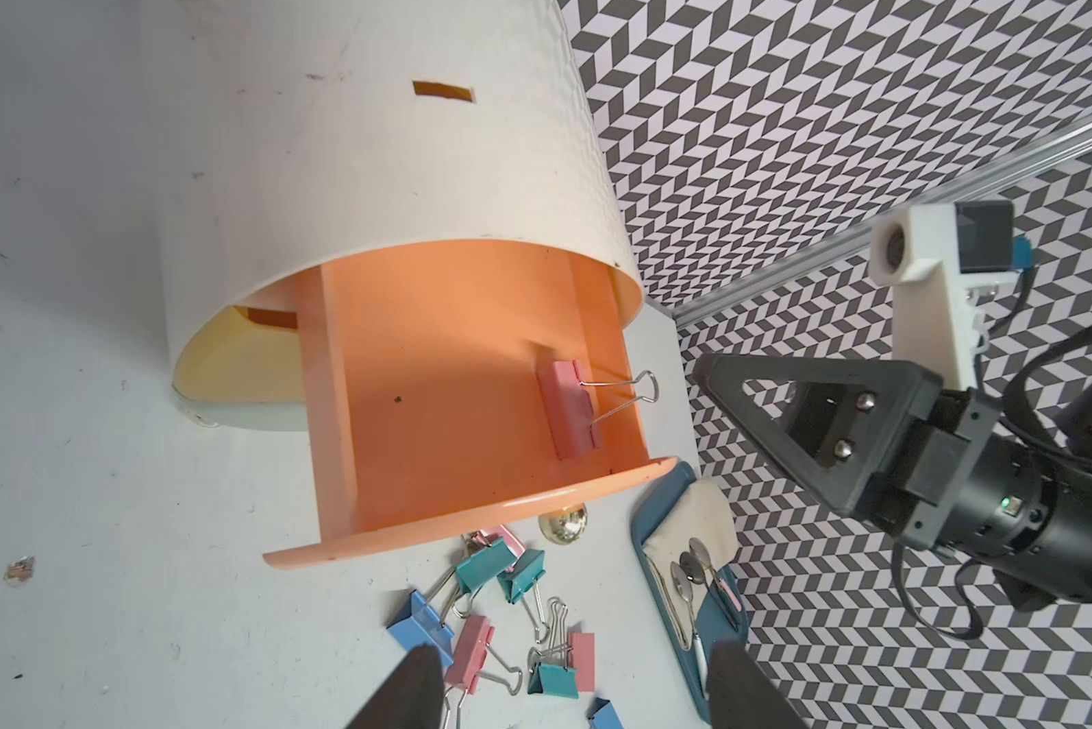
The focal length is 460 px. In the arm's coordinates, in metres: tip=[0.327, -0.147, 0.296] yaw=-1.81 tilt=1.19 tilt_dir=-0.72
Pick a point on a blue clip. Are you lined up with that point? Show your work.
Blue clip: at (416, 627)
Spot straight below the gripper: (176, 655)
Gap right in the picture ≈ 0.139 m
Gap up in the picture ≈ 0.016 m
Picture right, in the arm's axes = (cos(yaw), sin(yaw)) = (cos(-1.81), sin(-1.81)) = (-0.237, -0.972)
Picture up, in the arm's axes = (-sin(yaw), cos(yaw)) = (0.972, -0.237)
Move = gap right × picture right + gap up × picture up = 0.139 × (-0.237, -0.972) + 0.016 × (0.972, -0.237) = (-0.017, -0.139) m
Target = tip + move = (0.327, -0.147) + (-0.017, -0.139) = (0.310, -0.286) m
Distance to move = √((-0.017)² + (-0.139)²) = 0.140 m
Lined up (within 0.02 m)? 0.140 ≥ 0.02, so no
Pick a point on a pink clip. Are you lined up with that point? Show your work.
Pink clip: at (580, 639)
Spot straight below the gripper: (176, 655)
Gap right in the picture ≈ 0.346 m
Gap up in the picture ≈ 0.014 m
Picture right, in the arm's axes = (cos(yaw), sin(yaw)) = (cos(-1.81), sin(-1.81)) = (-0.237, -0.972)
Picture up, in the arm's axes = (-sin(yaw), cos(yaw)) = (0.972, -0.237)
Move = gap right × picture right + gap up × picture up = 0.346 × (-0.237, -0.972) + 0.014 × (0.972, -0.237) = (-0.068, -0.340) m
Target = tip + move = (0.327, -0.147) + (-0.068, -0.340) = (0.259, -0.487) m
Distance to move = √((-0.068)² + (-0.340)²) = 0.347 m
Lined up (within 0.02 m)? 0.347 ≥ 0.02, so no
